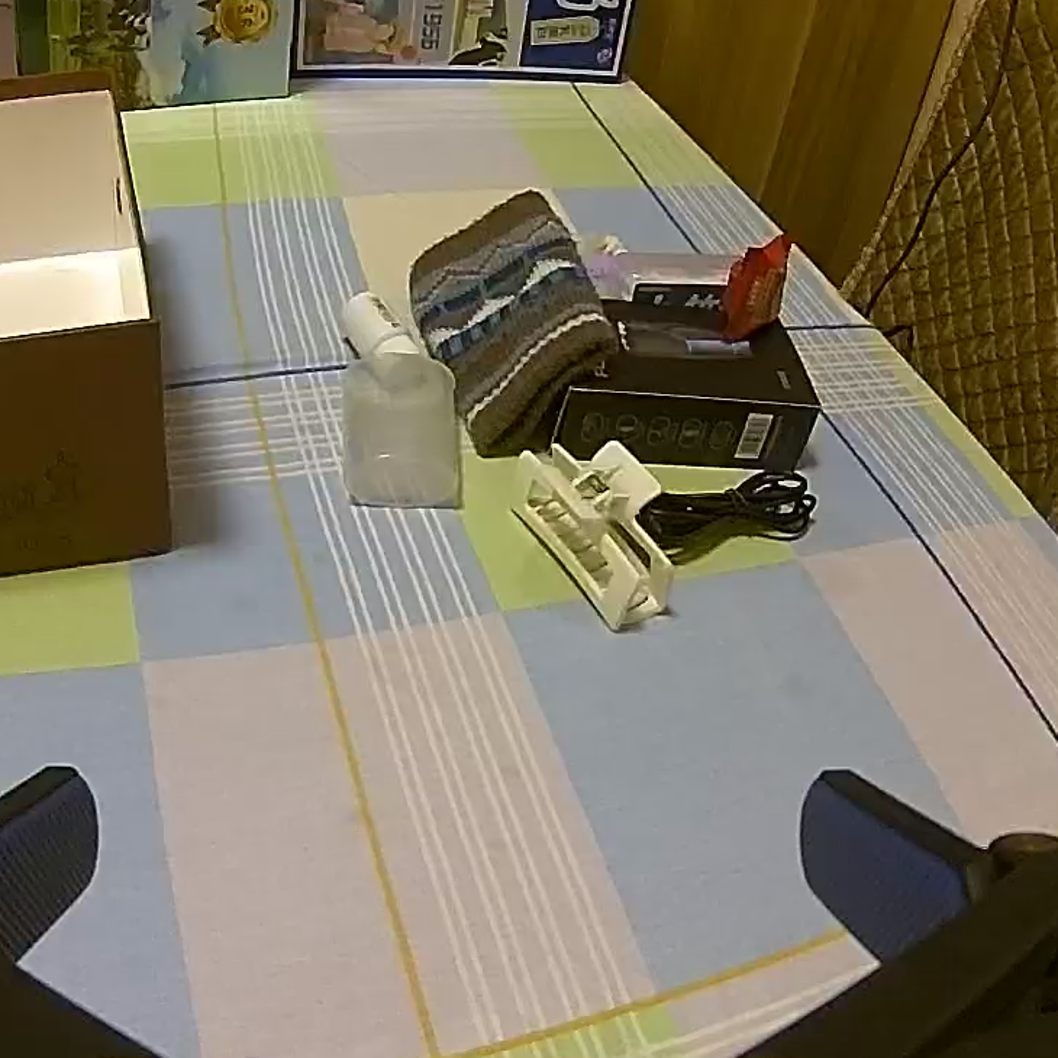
Is less or more of the red snack packet at (754, 286) found on the photo's right half than on its left half?
More
To shrink the gap between the white plastic clip and the red snack packet at (754, 286), which way in the picture should the white plastic clip be slid, right or left?
Right
